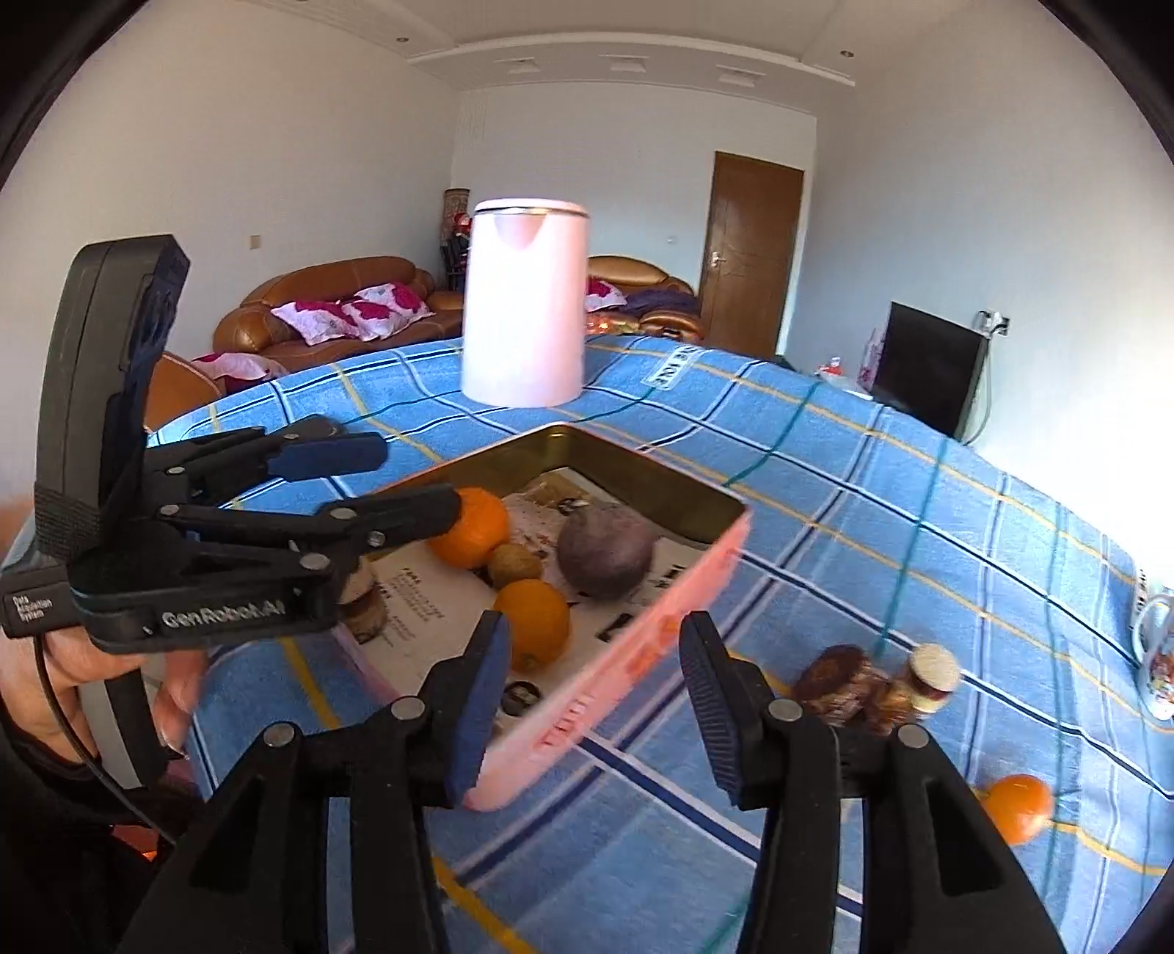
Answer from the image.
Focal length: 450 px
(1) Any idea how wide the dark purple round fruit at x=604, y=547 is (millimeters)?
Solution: 48 millimeters.
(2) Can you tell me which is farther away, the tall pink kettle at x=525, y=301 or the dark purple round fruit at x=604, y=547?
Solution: The tall pink kettle.
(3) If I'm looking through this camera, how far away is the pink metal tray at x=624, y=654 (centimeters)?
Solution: 15.8 centimeters.
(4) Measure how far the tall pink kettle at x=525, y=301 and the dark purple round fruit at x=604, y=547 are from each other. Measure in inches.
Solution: 11.9 inches.
